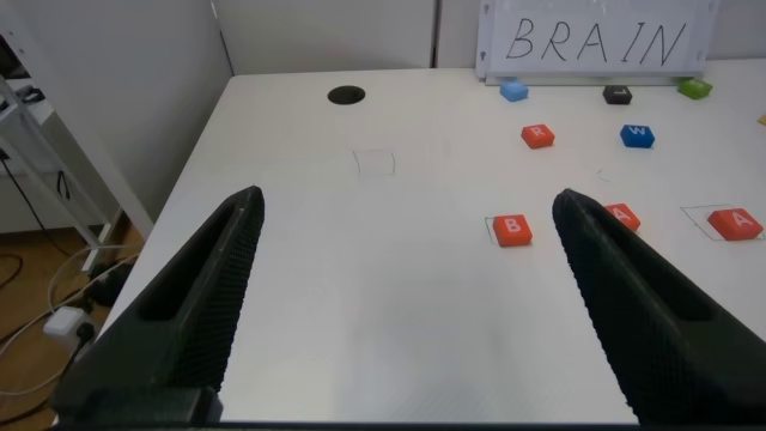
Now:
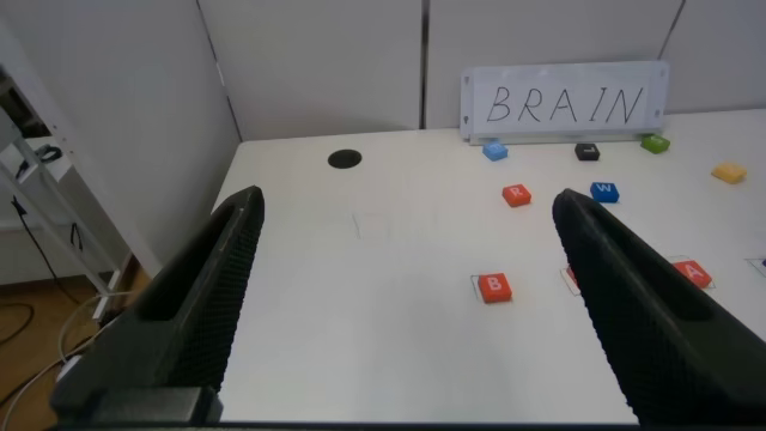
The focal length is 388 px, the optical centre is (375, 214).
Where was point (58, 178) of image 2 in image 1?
[40, 122]
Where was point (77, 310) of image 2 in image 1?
[66, 262]
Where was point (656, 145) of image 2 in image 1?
[696, 89]
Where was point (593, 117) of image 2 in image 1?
[625, 58]
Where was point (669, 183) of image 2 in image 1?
[710, 130]
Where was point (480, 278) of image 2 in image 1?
[496, 220]
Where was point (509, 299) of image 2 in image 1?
[528, 243]
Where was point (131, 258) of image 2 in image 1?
[121, 213]
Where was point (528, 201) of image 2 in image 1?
[550, 143]
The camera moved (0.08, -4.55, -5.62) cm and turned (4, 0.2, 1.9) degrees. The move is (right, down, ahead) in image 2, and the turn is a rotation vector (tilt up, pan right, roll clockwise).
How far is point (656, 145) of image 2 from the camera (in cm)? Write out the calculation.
Same point in image 1: (696, 89)
Lens distortion: small
With the camera's turn undone = (696, 89) rotated by (-4, -0.2, -1.9) degrees = (683, 108)
Shift in y = 108 − 145 = -37 px
Pixels from centre = 108 − 214 = -106 px
Depth = (focal length × move down − pixels from centre × move ahead) ÷ shift = (388 × (-4.55) − (-106) × (-5.62)) ÷ (-37) = (-1765.4 − 595.72) ÷ (-37) = -2361.12 ÷ (-37) = 63.8 cm
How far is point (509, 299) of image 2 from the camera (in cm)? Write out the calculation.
Same point in image 1: (528, 243)
Lens distortion: small
With the camera's turn undone = (528, 243) rotated by (-4, -0.2, -1.9) degrees = (529, 265)
Shift in y = 265 − 299 = -34 px
Pixels from centre = 265 − 214 = 51 px
Depth = (focal length × move down − pixels from centre × move ahead) ÷ shift = (388 × (-4.55) − 51 × (-5.62)) ÷ (-34) = (-1765.4 − (-286.62)) ÷ (-34) = -1478.78 ÷ (-34) = 43.5 cm
